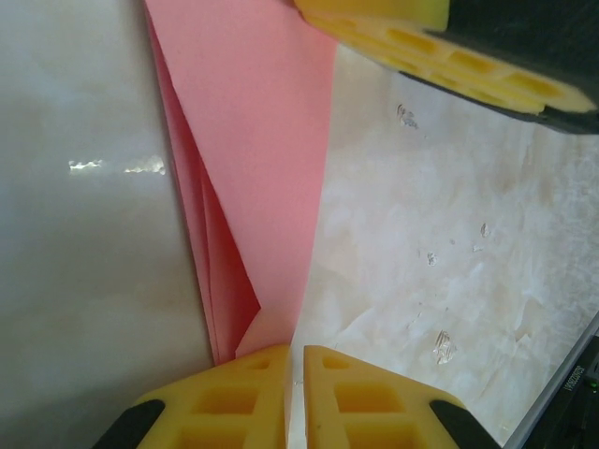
1. How far off is pixel <288, 181> from whoever took this picture?
[1] 17 centimetres
[2] 9 centimetres
[2]
2. How far away from the viewer does pixel <72, 294> sit?
[1] 13 centimetres
[2] 6 centimetres
[3] 3 centimetres
[4] 2 centimetres
[2]
3. Work out how far pixel <191, 154> is from the camera's viewpoint.
[1] 4 centimetres
[2] 7 centimetres
[3] 12 centimetres
[2]
4. Who's closer to the camera, pixel <461, 138> or pixel <542, 303>?
[1] pixel <542, 303>
[2] pixel <461, 138>
[2]
5. Tell me which of pixel <438, 401> and pixel <522, 299> sits nearer to the lens.
[1] pixel <438, 401>
[2] pixel <522, 299>
[1]
